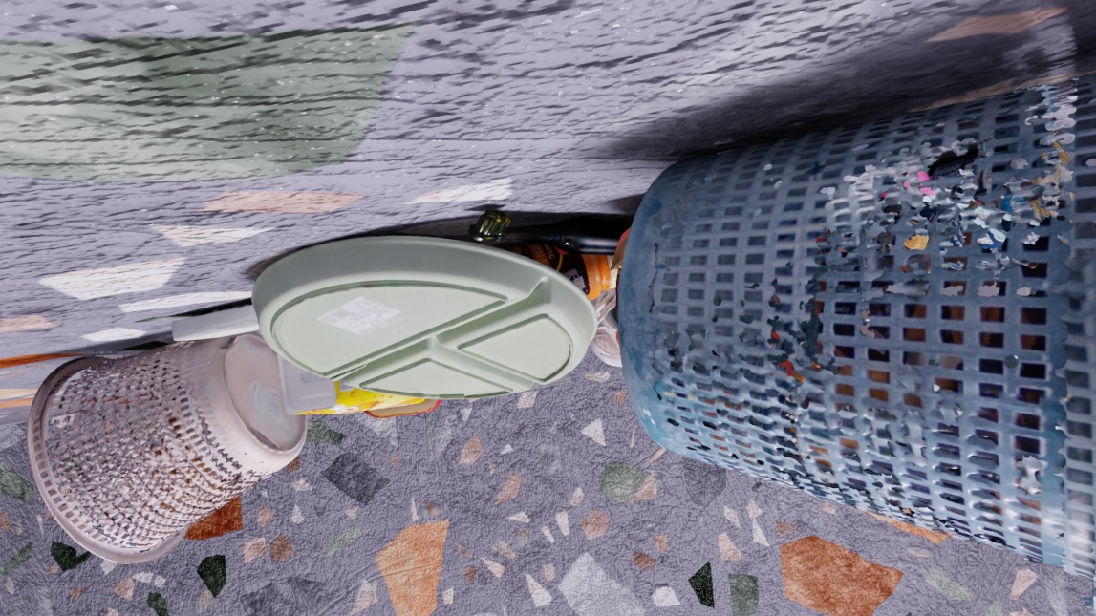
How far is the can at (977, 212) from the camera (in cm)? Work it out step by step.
Edge pixels: (858, 210), (1095, 210)
True span: about 16.0 cm
Apparent span = 1095 - 858 = 237 px
Focal length: about 880 px
Distance = focal length * true span / apparent span = 880 * 16.0 / 237 = 59.4 cm
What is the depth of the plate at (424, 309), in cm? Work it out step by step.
Edge pixels: (257, 317), (596, 317)
True span: about 22.7 cm
Apparent span = 596 - 257 = 339 px
Distance = focal length * true span / apparent span = 880 * 22.7 / 339 = 58.9 cm
